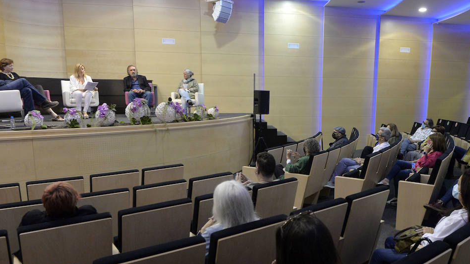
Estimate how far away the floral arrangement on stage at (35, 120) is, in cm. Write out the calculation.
Edges: (23, 119), (43, 119)
Physical size ≈ 25.5 cm
Apparent size = 43 - 23 = 20 px
Focal length ≈ 350 px
Depth = focal length × physical size / apparent size = 350 × 25.5 / 20 = 446.2 cm
